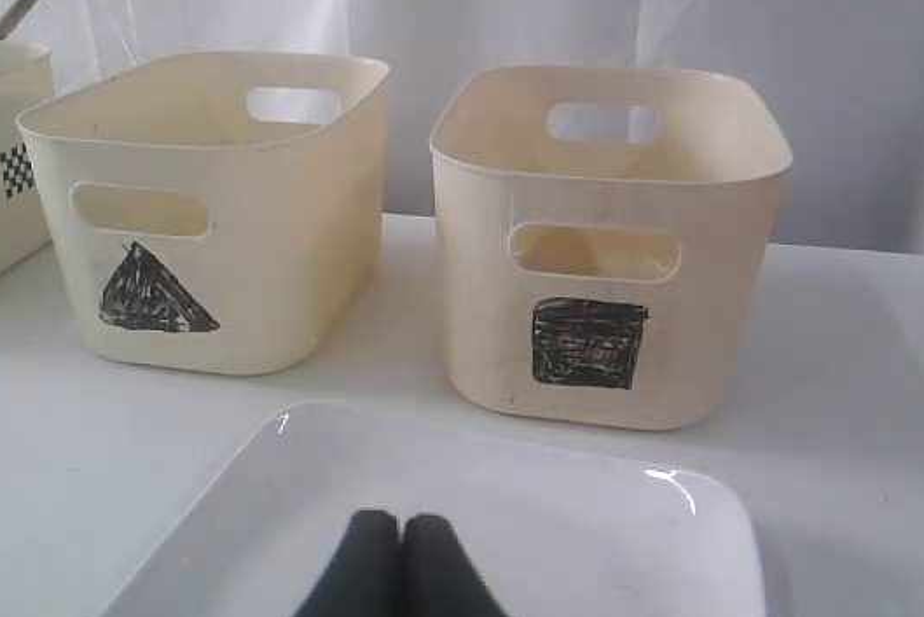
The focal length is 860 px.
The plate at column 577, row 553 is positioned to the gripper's right.
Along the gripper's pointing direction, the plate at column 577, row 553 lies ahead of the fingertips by 8.4 in.
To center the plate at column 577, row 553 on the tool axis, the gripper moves 3.1 in right and 5.6 in down.
